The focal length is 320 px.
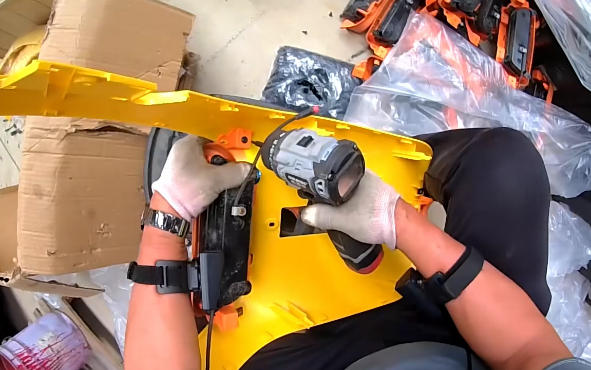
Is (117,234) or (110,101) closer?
(110,101)

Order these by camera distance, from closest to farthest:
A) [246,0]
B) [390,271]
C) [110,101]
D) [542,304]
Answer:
[110,101]
[542,304]
[390,271]
[246,0]

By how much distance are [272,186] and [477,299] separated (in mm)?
320

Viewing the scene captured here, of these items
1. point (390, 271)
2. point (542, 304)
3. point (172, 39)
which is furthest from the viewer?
point (390, 271)

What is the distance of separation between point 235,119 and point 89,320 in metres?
1.166

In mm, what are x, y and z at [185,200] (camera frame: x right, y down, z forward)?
(-118, 15, 327)

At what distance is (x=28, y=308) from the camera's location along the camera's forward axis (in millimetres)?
1194

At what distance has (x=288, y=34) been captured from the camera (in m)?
0.765

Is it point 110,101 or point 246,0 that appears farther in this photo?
point 246,0

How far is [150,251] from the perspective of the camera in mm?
309

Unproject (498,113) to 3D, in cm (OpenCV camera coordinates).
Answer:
(47.1, -18.1, 61.2)

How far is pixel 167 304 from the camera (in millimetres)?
293

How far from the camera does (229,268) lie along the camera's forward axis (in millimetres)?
377

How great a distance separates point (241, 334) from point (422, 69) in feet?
2.092

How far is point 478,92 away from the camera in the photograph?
0.606 metres

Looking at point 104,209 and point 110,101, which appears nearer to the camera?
point 110,101

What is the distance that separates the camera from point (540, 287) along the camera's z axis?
11.67 inches

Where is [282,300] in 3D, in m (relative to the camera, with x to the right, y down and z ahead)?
(-0.022, 0.193, 0.506)

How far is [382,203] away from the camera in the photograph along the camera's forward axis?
0.318 meters

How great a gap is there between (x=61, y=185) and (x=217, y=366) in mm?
370

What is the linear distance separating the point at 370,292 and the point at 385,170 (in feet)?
0.710

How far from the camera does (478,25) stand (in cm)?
60.1

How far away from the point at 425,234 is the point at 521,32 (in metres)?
0.634
